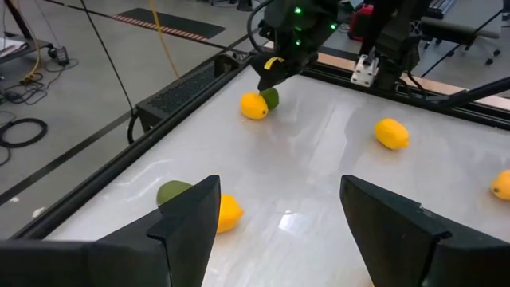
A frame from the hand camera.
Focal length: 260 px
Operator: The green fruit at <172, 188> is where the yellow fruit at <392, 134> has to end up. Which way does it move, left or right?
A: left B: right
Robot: A
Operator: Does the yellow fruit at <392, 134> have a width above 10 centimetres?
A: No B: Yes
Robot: A
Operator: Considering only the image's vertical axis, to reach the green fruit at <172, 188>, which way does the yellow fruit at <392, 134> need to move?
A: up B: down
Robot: B
